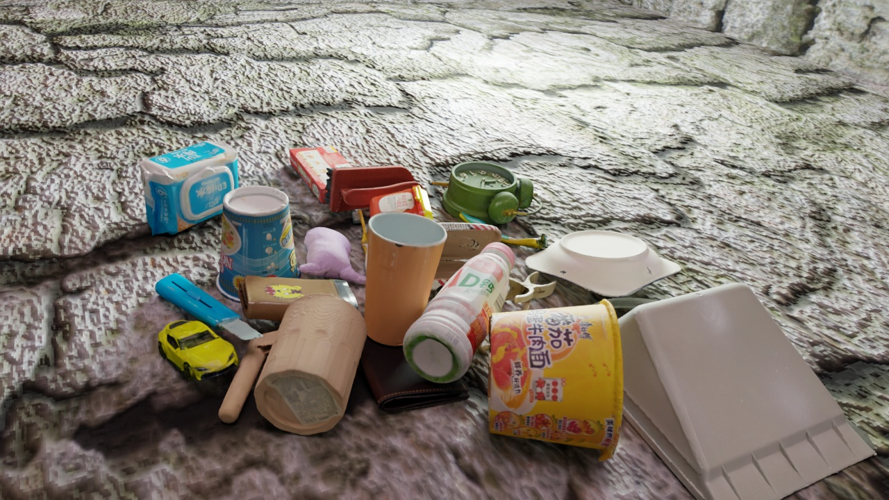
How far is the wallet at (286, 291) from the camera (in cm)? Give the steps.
Edge pixels: (239, 297), (357, 303)
Real span across the view ≈ 12.6 cm
Apparent span = √((357 - 239)² + (303 - 297)²) = 118 px
Focal length ≈ 640 px
Depth = focal length · real span / apparent span = 640 · 12.6 / 118 = 68.3 cm
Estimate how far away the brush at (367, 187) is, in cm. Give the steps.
Edge pixels: (329, 187), (419, 184)
Real span across the view ≈ 13.1 cm
Apparent span = √((419 - 329)² + (187 - 184)²) = 90 px
Depth = focal length · real span / apparent span = 640 · 13.1 / 90 = 93.2 cm
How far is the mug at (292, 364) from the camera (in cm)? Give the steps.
Edge pixels: (323, 294), (284, 431)
Real span across the view ≈ 13.1 cm
Apparent span = √((323 - 284)² + (431 - 294)²) = 142 px
Depth = focal length · real span / apparent span = 640 · 13.1 / 142 = 59.0 cm
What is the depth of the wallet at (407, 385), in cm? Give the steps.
Edge pixels: (363, 347), (467, 398)
Real span across the view ≈ 11.8 cm
Apparent span = √((467 - 363)² + (398 - 347)²) = 116 px
Depth = focal length · real span / apparent span = 640 · 11.8 / 116 = 65.1 cm
